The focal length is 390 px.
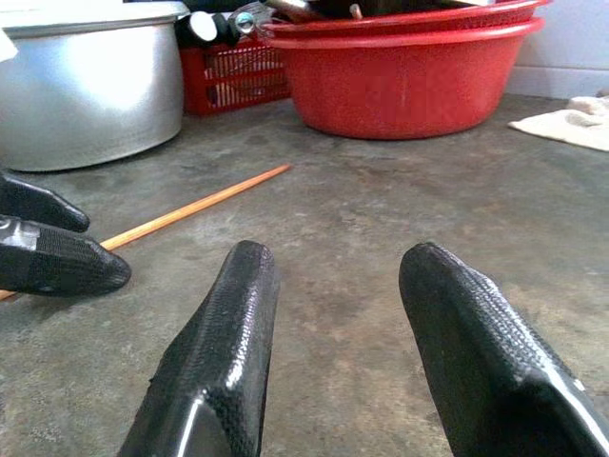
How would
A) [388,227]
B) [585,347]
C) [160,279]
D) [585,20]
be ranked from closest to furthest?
[585,347], [160,279], [388,227], [585,20]

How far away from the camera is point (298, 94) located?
1.292 feet

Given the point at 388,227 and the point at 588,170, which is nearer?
the point at 388,227

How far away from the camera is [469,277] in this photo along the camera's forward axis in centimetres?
7.7

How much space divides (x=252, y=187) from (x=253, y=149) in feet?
0.313

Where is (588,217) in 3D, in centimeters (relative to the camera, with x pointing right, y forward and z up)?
(16.5, 22.4, 0.5)

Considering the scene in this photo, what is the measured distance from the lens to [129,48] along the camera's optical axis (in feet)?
1.041

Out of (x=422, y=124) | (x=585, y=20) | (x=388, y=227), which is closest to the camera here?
(x=388, y=227)

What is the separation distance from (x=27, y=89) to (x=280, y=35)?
211mm

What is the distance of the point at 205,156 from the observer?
0.365 metres

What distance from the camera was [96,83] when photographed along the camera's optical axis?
1.023ft

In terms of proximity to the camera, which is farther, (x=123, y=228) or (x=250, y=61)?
(x=250, y=61)

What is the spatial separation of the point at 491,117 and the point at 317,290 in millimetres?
337

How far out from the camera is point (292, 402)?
13.0 centimetres

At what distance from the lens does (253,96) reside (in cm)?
54.3

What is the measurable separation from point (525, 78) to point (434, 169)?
0.941ft

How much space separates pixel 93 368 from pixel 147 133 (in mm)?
268

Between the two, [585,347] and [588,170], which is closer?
[585,347]

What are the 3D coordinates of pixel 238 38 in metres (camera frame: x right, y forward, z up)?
(-0.078, 0.460, 0.223)

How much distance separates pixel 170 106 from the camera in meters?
0.380

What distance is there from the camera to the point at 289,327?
161 millimetres

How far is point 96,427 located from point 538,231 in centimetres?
22.5

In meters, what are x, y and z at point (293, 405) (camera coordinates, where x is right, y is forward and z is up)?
(-0.004, 0.129, -0.060)
